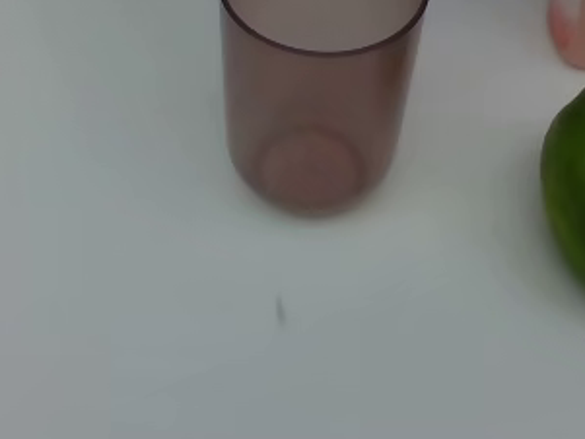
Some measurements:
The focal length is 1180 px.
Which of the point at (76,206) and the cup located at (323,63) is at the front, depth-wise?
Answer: cup located at (323,63)
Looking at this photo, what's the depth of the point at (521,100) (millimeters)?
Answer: 509
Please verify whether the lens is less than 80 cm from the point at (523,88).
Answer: Yes
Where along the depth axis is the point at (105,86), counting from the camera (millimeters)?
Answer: 506
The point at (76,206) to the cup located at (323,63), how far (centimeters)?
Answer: 13.1
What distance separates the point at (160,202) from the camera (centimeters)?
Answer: 46.8
